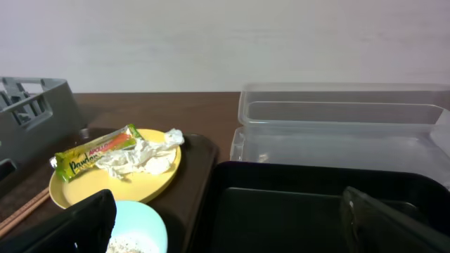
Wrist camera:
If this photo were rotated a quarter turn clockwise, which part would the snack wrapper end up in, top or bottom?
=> top
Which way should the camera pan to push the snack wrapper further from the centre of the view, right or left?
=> right
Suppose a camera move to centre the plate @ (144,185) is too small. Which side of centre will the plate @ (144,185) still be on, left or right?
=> left
